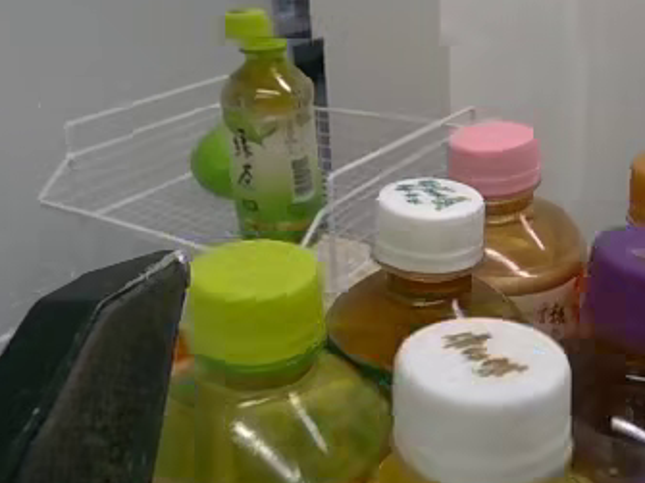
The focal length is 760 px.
For my depth test, please say which of point <436, 37> and point <106, 437> is the farther object. Answer in JSON.
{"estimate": "point <436, 37>"}
what is distance of point <214, 422> to the camera
(Unit: meters) Answer in JSON.
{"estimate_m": 0.182}
What distance is point <555, 414> from the camera at? (Unit: meters) Answer in JSON.
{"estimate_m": 0.132}
How far away from the viewer does point <617, 72> sit? (Unit: meters) Answer in JSON.
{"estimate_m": 0.816}
Compute the depth of point <97, 310> in camera coordinates. (Unit: meters) Answer in JSON.
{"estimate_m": 0.078}
How much distance separates the camera from point <613, 305>? (Unit: meters) Answer in JSON.
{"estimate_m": 0.188}
Please give distance of point <97, 310> from point <106, 437>. (Unit: meters) Answer in JSON.
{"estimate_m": 0.012}
